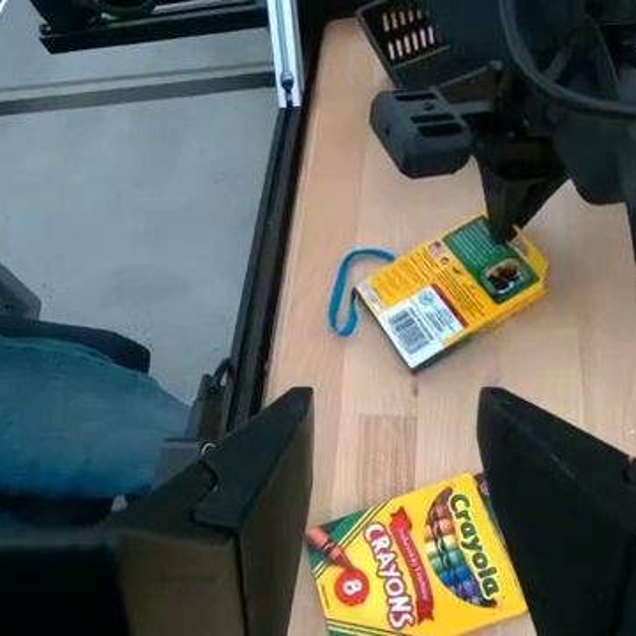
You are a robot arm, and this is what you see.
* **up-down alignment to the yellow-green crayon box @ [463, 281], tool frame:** 5.1 centimetres down
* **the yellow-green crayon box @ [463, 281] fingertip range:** 26.0 centimetres
